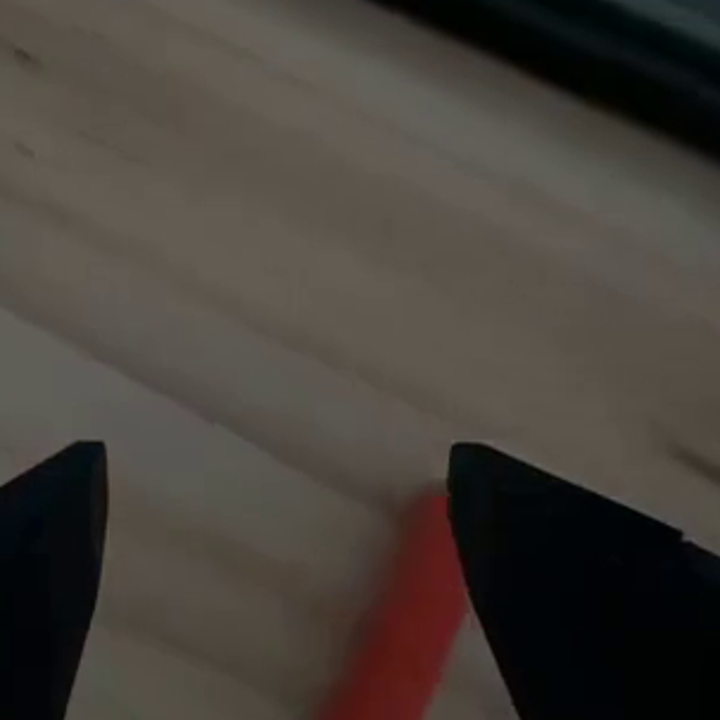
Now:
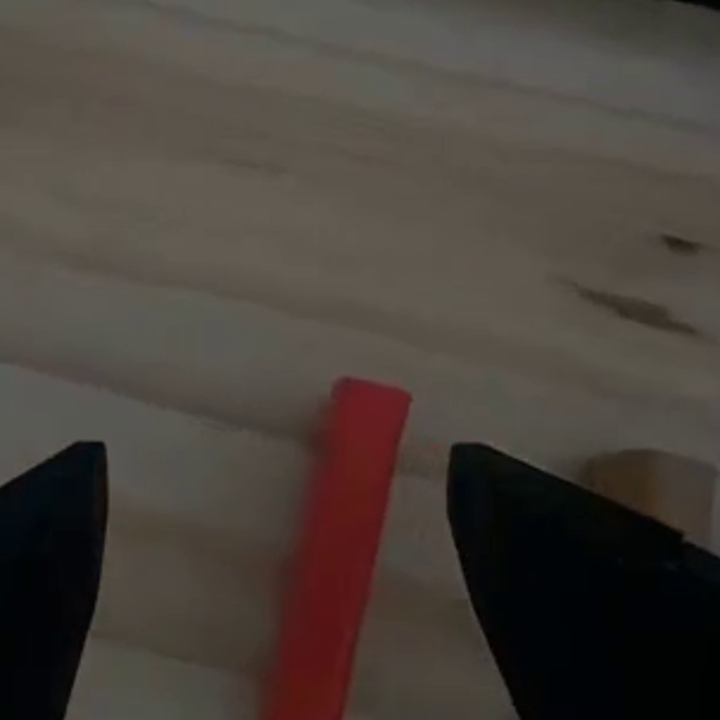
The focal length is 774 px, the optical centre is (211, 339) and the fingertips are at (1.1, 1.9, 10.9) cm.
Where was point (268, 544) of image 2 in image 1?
[347, 595]
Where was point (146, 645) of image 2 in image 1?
[212, 662]
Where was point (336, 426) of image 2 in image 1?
[419, 505]
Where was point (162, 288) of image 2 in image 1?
[285, 348]
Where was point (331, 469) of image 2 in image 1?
[415, 547]
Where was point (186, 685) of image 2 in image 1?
[243, 706]
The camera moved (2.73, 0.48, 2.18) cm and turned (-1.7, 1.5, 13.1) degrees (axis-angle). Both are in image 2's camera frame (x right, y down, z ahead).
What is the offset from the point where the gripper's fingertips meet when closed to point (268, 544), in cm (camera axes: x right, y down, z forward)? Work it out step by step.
Match in image 1: (347, 595)
Lens distortion: small
With the camera's turn undone = (347, 595) rotated by (1.7, -1.5, -13.1) degrees = (376, 534)
Disparity in x = 376 - 268 = 108 px
Pixels from centre = 376 - 211 = 165 px
Depth = (focal length · move right - pixels from centre · move ahead) / disparity = (774 · 2.73 - 165 · 2.18) / 108 = (2113.02 - 359.7) / 108 = 1753.32 / 108 = 16.2 cm
Right of the camera = (x - centre x) · depth / focal length = (268 - 211) · 16.2 / 774 = 1.2 cm
Down from the camera = (y - centre y) · depth / focal length = (544 - 339) · 16.2 / 774 = 4.3 cm
Offset = (right, down, depth) - fingertips = (1.2, 4.3, 16.2) - (1.1, 1.9, 10.9) = (0.1, 2.4, 5.3) cm
Between the fingers? no
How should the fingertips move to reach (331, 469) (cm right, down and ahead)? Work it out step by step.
Match in image 1: (415, 547)
Lens distortion: small
With the camera's turn undone = (415, 547) rotated by (1.7, -1.5, -13.1) degrees = (431, 473)
Disparity in x = 431 - 331 = 100 px
Pixels from centre = 431 - 211 = 220 px
Depth = (focal length · move right - pixels from centre · move ahead) / disparity = (774 · 2.73 - 220 · 2.18) / 100 = (2113.02 - 479.6) / 100 = 1633.42 / 100 = 16.3 cm
Right of the camera = (x - centre x) · depth / focal length = (331 - 211) · 16.3 / 774 = 2.5 cm
Down from the camera = (y - centre y) · depth / focal length = (469 - 339) · 16.3 / 774 = 2.7 cm
Offset = (right, down, depth) - fingertips = (2.5, 2.7, 16.3) - (1.1, 1.9, 10.9) = (1.4, 0.8, 5.4) cm
Between the fingers? no
